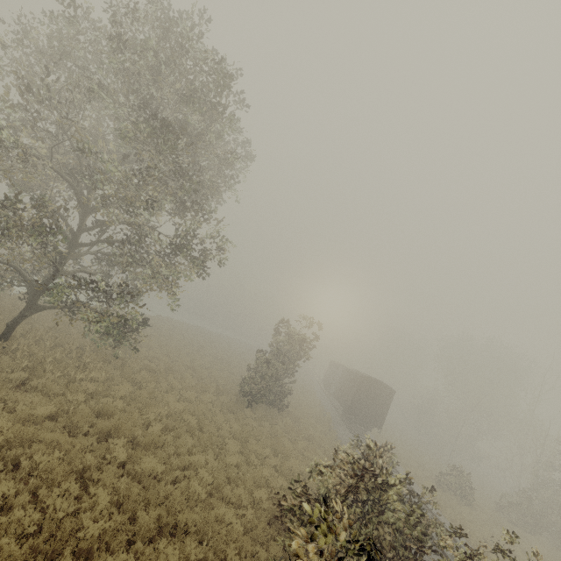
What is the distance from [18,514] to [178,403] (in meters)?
8.47

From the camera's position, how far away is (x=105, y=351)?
16.1 meters

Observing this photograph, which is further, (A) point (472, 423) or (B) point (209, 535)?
(A) point (472, 423)

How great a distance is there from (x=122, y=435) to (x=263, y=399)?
1060 cm

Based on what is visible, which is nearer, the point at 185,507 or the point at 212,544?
the point at 212,544

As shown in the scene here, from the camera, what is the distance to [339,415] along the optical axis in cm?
2895

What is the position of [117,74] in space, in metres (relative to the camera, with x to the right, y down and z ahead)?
(-5.37, -6.75, 9.21)

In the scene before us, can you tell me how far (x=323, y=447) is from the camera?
18.0 metres

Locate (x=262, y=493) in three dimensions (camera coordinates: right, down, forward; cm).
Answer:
(-59, 703, 923)

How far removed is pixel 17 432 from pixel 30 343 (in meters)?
7.02

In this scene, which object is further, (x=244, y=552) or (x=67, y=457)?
(x=67, y=457)

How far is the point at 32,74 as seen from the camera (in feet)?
35.5

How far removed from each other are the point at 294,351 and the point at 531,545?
18783 mm

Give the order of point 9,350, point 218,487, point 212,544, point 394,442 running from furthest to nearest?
point 394,442
point 9,350
point 218,487
point 212,544

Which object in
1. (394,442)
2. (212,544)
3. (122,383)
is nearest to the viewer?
(212,544)

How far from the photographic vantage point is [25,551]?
470cm

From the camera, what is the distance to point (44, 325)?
1565cm

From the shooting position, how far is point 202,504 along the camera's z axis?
8094 millimetres

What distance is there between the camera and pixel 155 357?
65.7ft

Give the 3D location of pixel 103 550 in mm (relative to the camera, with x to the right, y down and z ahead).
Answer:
(-3466, 5306, 5504)

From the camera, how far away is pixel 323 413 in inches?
1105
